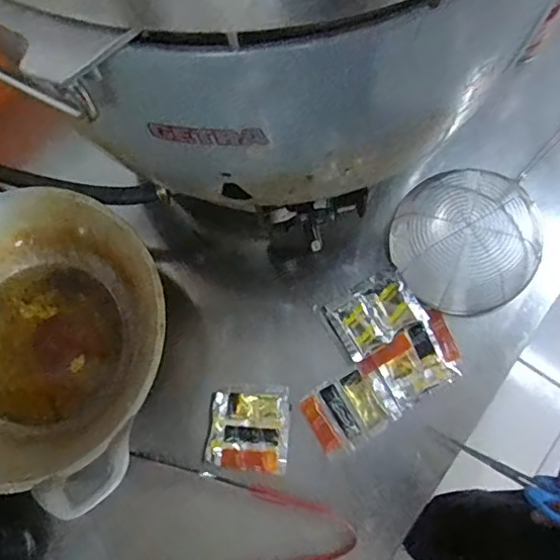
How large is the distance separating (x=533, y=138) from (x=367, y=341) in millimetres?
318

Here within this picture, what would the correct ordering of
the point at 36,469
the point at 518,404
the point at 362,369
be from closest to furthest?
the point at 36,469 → the point at 362,369 → the point at 518,404

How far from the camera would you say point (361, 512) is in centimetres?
54.2

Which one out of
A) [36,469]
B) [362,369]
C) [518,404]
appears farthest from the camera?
[518,404]

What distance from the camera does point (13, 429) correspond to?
557mm

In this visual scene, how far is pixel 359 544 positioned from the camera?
1.740 feet

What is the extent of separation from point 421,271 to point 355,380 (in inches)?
5.20

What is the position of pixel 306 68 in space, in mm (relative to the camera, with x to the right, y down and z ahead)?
(20, -157, 421)

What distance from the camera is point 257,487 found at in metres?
0.554

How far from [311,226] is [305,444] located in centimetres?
21.7

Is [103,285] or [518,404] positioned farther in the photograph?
[518,404]

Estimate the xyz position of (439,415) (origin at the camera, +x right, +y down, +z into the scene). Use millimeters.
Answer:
(159, 135, 566)

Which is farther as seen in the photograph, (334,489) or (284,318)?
(284,318)

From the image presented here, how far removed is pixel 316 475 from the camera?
0.556 metres

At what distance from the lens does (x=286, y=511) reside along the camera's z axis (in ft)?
1.791

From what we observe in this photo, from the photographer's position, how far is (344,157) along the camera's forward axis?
51.8cm

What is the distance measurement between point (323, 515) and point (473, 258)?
0.965 feet

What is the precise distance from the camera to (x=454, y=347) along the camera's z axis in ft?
1.912

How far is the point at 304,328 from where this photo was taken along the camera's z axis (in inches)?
23.70

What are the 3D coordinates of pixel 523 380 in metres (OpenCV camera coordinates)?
(0.696, 0.288, 1.625)

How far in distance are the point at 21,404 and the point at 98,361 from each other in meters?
0.086

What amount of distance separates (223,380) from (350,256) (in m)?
0.191
